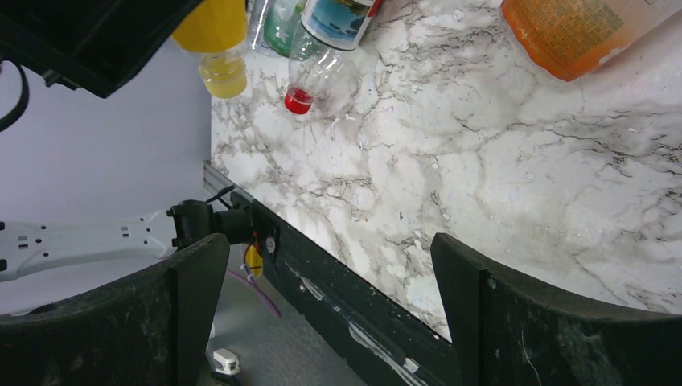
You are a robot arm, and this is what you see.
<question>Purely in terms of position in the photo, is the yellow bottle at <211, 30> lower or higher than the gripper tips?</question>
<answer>In the photo, the yellow bottle at <211, 30> appears higher than the gripper tips.</answer>
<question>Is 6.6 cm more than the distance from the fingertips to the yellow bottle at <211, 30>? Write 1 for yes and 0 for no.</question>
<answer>0</answer>
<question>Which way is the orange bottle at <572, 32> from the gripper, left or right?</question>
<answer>Right.</answer>
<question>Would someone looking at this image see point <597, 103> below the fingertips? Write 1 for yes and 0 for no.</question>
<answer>0.</answer>
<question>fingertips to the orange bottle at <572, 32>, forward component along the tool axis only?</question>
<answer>Close to 3.4 in.</answer>
